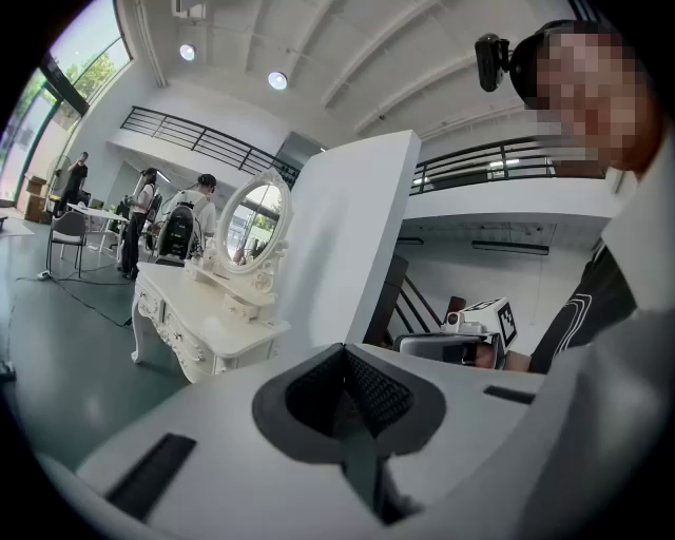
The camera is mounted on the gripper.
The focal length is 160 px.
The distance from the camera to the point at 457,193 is 168.7 centimeters.
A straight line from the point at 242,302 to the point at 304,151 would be 551.8 centimeters long.
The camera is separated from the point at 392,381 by 6.0 centimeters.
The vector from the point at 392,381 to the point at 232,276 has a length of 107.1 centimeters.
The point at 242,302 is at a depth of 71.0 centimeters.
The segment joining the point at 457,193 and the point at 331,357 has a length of 244.0 centimeters.
